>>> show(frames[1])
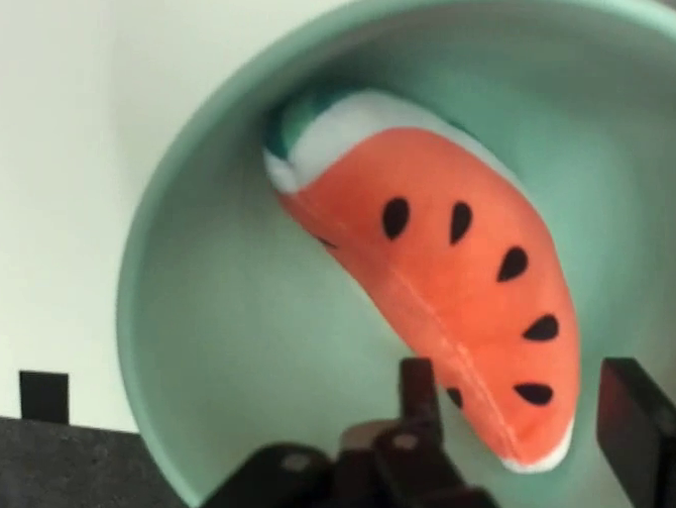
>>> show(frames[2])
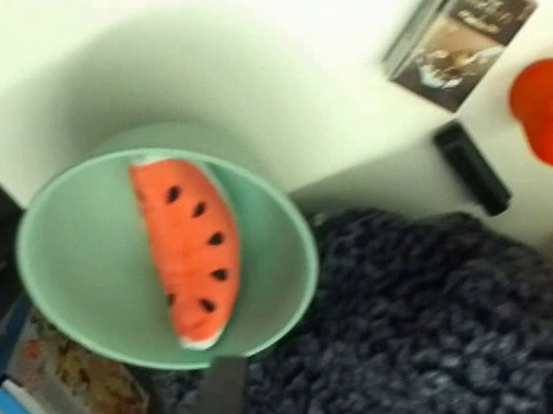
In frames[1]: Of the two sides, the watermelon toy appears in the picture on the right.
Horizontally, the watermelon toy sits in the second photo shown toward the left.
